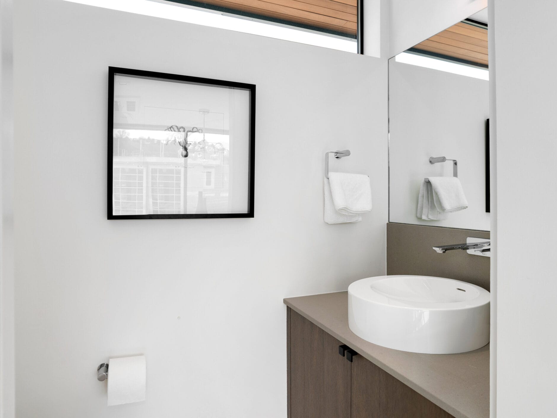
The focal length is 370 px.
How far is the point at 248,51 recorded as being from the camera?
58.1 inches

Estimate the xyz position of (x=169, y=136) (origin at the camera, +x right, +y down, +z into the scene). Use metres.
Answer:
(-0.38, -0.26, 1.36)

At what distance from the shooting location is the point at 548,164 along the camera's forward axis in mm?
480

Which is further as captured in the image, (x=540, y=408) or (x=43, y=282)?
(x=43, y=282)

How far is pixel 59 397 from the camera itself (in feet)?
4.23

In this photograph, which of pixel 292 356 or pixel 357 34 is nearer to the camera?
pixel 292 356

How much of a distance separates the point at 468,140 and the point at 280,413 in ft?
4.36

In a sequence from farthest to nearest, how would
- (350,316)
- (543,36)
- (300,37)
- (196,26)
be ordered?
(300,37) → (196,26) → (350,316) → (543,36)

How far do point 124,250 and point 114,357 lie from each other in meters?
0.37

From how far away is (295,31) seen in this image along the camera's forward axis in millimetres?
1661

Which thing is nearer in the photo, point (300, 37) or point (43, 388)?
point (43, 388)

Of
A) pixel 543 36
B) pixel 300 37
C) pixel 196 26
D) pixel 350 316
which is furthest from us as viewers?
pixel 300 37

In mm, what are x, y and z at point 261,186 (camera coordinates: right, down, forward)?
(-62, -88, 1495)

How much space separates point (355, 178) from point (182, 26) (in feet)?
2.93

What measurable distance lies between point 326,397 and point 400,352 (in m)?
0.41

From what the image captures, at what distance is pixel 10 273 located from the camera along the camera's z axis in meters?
0.43

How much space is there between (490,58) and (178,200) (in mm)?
1081

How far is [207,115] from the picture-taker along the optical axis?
4.62ft

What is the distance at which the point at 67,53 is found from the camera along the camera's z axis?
4.17 feet

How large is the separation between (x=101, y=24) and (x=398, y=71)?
46.9 inches

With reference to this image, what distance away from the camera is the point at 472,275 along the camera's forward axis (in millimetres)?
1308

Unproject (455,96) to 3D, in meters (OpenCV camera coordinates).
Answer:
(0.69, -0.44, 1.41)

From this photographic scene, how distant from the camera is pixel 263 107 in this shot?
1495 millimetres
